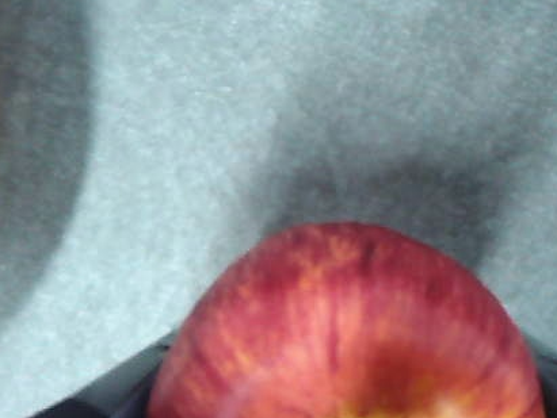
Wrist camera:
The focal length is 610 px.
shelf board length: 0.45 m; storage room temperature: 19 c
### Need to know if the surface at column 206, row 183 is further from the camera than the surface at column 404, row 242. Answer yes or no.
yes

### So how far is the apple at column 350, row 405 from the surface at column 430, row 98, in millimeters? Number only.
82

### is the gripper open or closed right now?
it looks open, with its dark fingers spread apart on either side at the bottom.

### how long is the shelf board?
0.45 m

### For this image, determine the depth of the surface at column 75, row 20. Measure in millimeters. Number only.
152

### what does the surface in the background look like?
it's a plain, pale gray surface with a slightly speckled look.

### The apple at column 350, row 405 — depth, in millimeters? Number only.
86

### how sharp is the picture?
it's pretty blurry and grainy, with soft edges all over.

